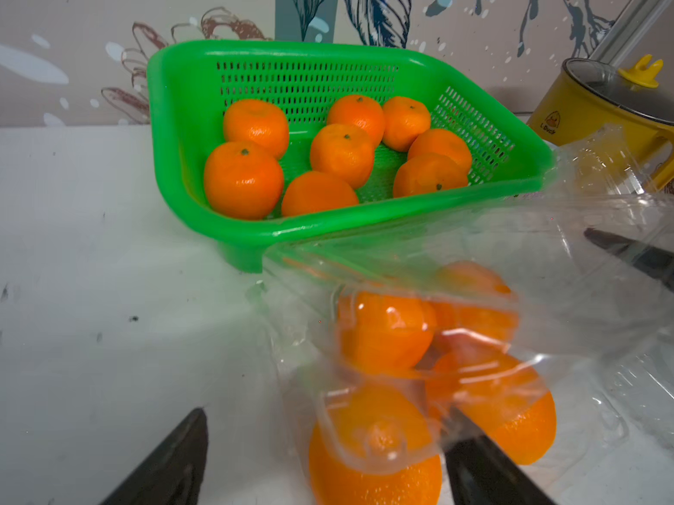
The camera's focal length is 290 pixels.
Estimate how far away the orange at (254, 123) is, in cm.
29.8
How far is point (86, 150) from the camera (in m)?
0.326
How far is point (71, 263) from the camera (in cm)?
24.7
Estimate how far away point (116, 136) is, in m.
0.348
